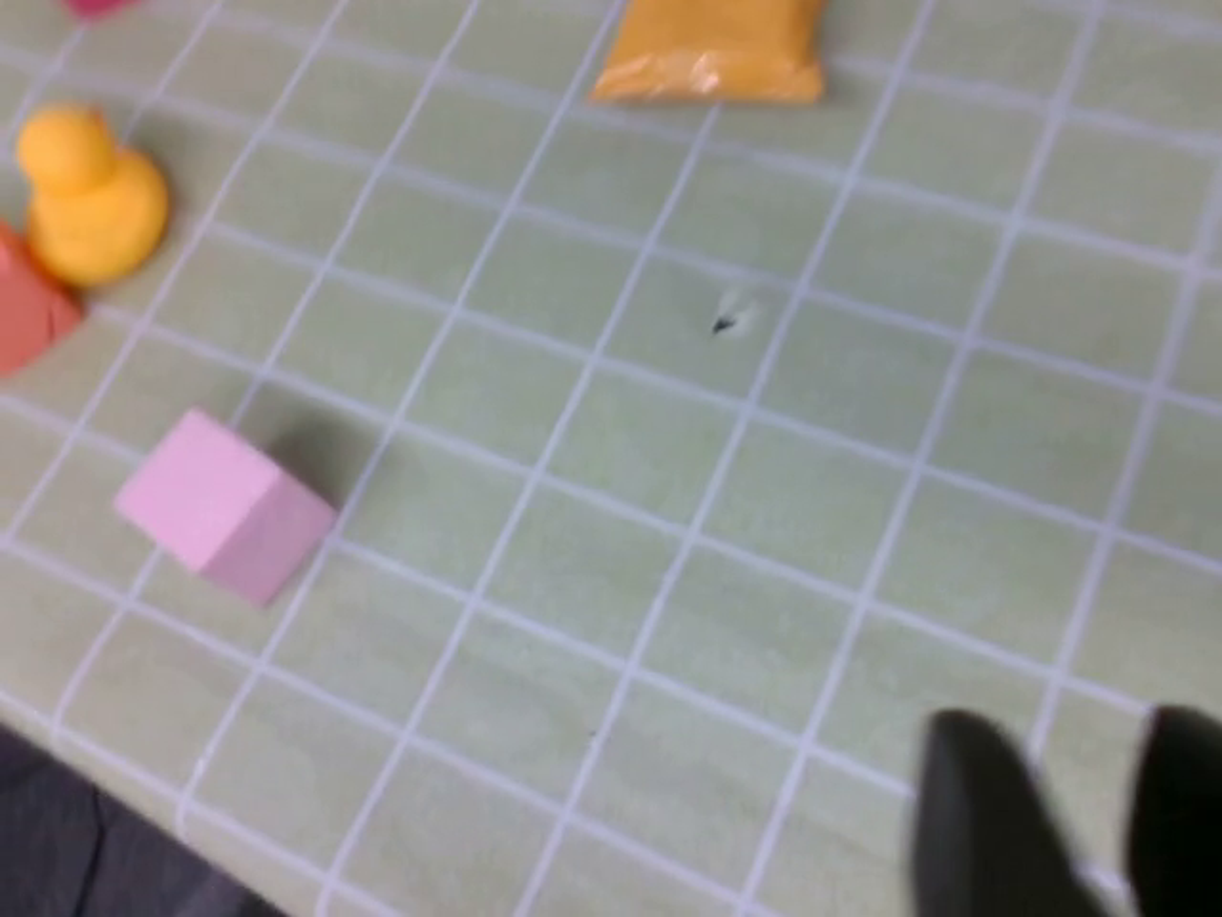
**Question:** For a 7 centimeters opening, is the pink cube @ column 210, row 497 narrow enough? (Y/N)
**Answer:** Y

